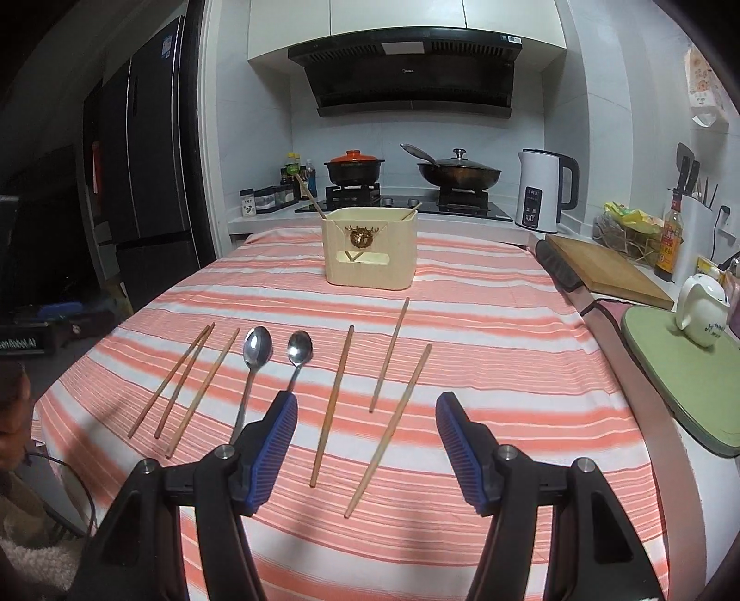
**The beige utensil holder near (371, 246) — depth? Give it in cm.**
47.2 cm

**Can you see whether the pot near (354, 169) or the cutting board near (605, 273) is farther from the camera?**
the pot

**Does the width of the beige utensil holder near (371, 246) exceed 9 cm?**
yep

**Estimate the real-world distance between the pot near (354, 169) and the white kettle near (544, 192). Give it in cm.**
68.3 cm

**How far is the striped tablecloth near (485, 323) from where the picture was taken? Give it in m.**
0.393 m

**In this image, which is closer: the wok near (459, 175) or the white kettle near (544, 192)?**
the white kettle

